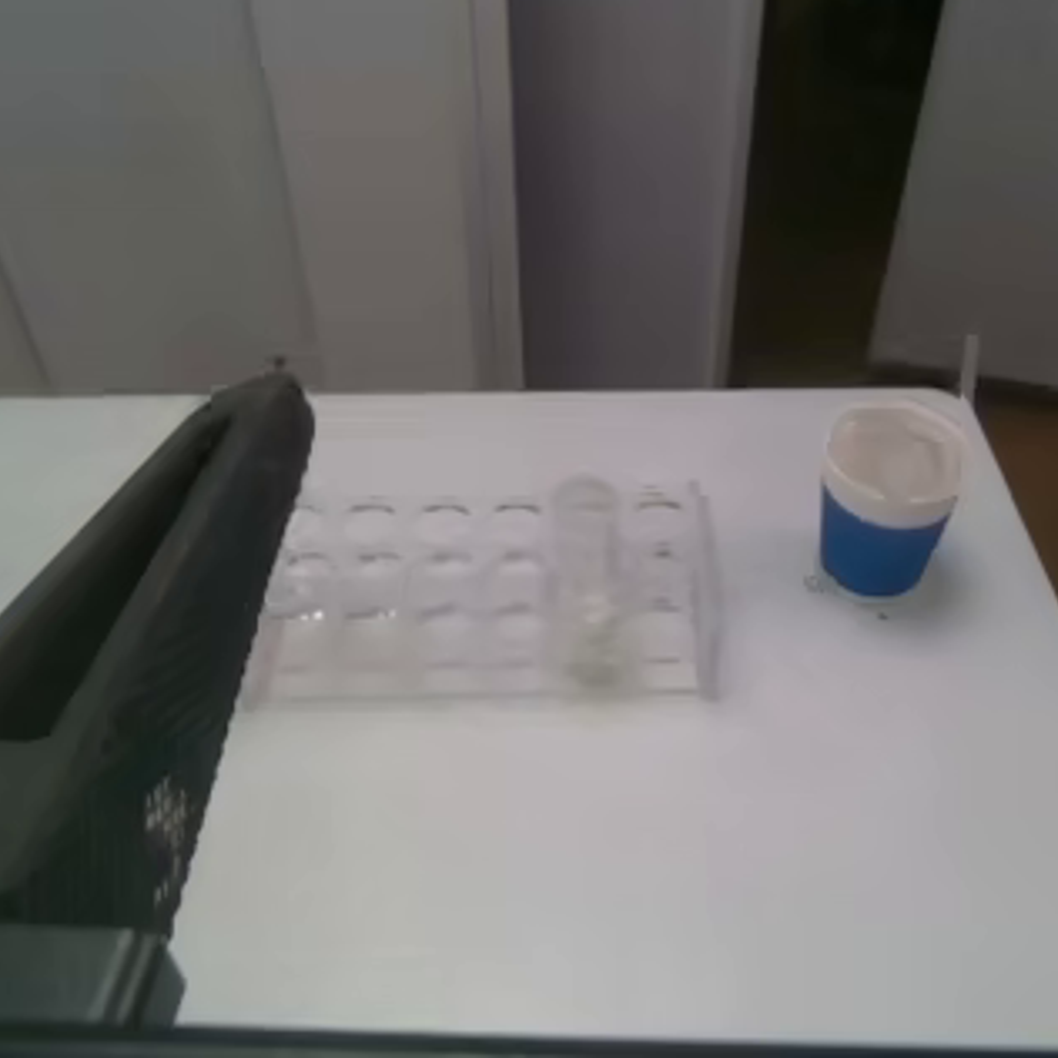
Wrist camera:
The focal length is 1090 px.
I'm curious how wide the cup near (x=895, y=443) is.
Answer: 2.5 inches
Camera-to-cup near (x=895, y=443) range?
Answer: 22.5 inches
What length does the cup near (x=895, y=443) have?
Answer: 4.2 inches
